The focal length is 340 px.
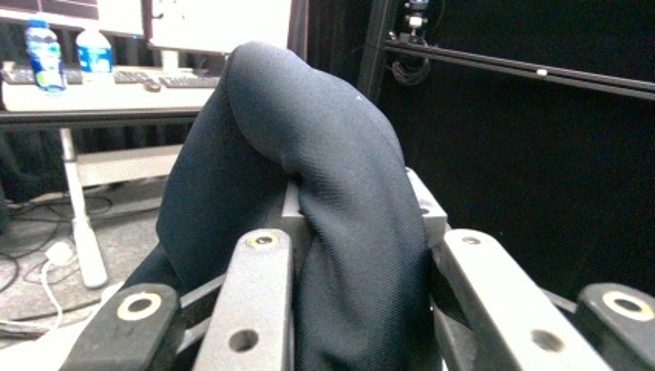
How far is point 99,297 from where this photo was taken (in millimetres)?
1281

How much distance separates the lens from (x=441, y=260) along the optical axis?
0.262 ft

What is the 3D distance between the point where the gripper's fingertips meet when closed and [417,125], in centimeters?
135.0

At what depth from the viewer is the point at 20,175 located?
5.535ft

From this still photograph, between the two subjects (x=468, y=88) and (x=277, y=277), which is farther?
(x=468, y=88)

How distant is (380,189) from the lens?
8.6 centimetres

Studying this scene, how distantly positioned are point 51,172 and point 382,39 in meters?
1.805

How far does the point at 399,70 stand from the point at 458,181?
1.704 ft

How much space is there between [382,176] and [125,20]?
62.65 inches

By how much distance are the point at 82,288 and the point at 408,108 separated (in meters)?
1.498

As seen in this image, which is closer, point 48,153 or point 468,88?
point 468,88

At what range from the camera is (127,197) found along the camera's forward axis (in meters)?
1.940

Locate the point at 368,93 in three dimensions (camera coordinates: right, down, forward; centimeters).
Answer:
(18.4, -39.5, 144.4)

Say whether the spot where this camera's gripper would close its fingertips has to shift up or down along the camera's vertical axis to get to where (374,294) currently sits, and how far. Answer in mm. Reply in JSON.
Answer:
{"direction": "down", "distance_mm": 19}

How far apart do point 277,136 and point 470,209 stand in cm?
130.1

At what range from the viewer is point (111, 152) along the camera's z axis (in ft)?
5.031

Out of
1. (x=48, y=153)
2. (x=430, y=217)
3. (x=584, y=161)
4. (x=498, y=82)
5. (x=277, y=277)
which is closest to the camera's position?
(x=277, y=277)

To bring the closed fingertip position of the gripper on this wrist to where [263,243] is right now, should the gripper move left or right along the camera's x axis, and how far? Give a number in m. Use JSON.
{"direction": "left", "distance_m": 0.025}

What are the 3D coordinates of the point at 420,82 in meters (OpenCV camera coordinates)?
(0.380, -0.409, 1.335)

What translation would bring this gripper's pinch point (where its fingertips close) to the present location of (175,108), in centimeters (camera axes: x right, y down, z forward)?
(-47.1, -23.9, 90.7)

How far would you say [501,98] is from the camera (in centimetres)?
109.9

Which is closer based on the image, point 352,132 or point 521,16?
point 352,132

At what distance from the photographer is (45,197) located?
5.852 ft

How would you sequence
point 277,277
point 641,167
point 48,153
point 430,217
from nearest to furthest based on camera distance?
point 277,277
point 430,217
point 641,167
point 48,153

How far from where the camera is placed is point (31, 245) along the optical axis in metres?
1.472

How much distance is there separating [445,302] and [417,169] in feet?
4.587

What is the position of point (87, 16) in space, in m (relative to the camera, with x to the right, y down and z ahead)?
(-0.888, -0.628, 1.234)
